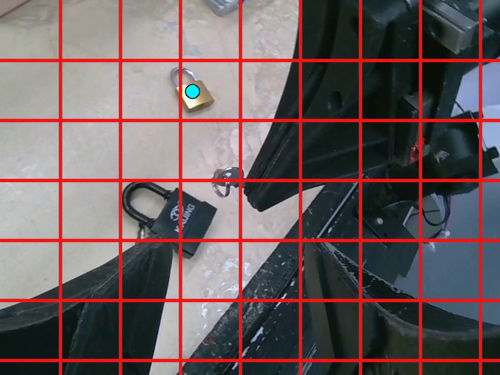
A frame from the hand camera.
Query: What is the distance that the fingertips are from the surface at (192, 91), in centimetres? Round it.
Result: about 31 cm
